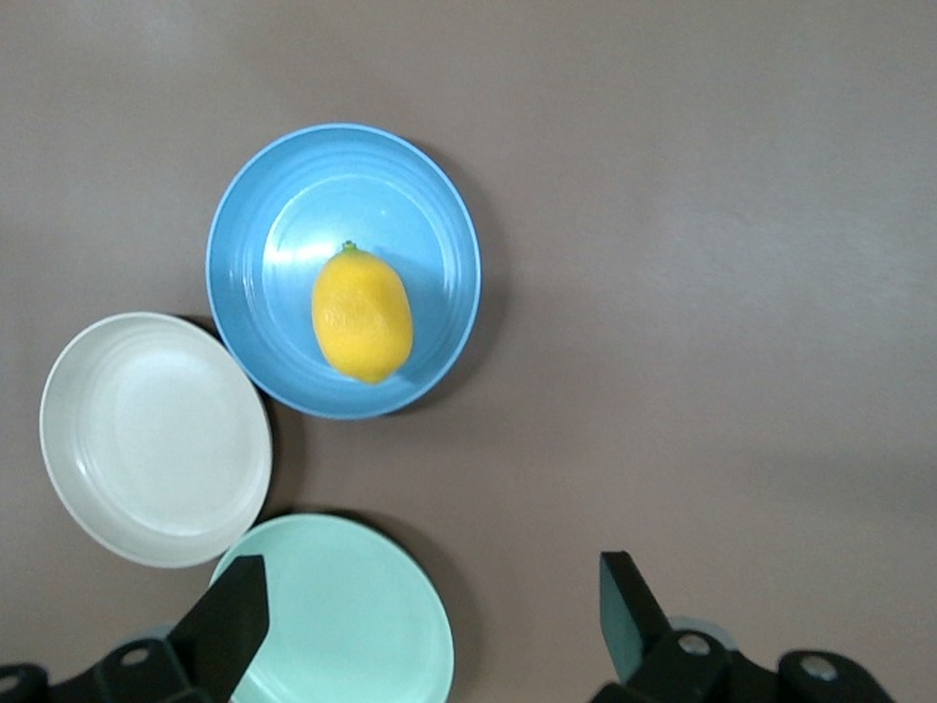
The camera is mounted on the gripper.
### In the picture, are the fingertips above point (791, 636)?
Yes.

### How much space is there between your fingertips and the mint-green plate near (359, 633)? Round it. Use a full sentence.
The mint-green plate near (359, 633) lies roughly 0.32 meters from the fingertips.

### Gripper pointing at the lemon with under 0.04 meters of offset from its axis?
No.

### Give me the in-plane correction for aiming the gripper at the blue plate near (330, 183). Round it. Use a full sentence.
To face the blue plate near (330, 183) head-on, the hand should translate 0.09 meters left and 0.15 meters up.

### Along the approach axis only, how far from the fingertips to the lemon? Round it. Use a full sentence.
Moving straight along its axis, the tool tip reaches the level of the lemon after 0.19 meters.

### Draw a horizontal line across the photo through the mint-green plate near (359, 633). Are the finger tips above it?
Yes.

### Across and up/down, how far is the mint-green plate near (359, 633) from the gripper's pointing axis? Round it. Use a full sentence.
To line the gripper up with the mint-green plate near (359, 633) in its own frame, it should move 0.07 meters left and 0.19 meters down.

